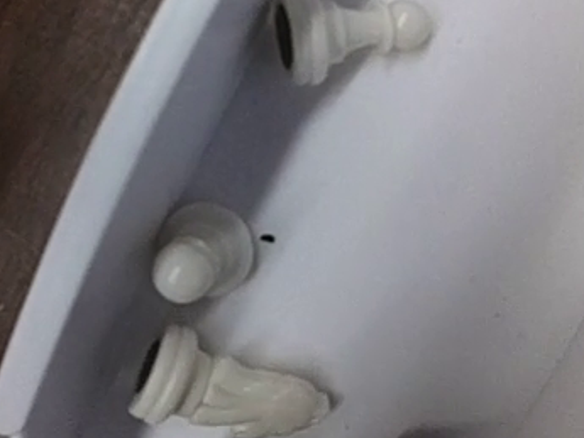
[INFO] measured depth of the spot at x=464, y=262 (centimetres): 9.7
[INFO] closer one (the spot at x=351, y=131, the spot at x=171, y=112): spot at x=171, y=112
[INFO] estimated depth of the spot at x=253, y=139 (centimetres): 9.5
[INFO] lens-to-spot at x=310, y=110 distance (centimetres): 9.4
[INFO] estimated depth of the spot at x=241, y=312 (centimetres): 9.9
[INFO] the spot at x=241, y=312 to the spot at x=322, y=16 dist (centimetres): 5.1
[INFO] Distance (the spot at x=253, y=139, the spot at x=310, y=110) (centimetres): 1.1
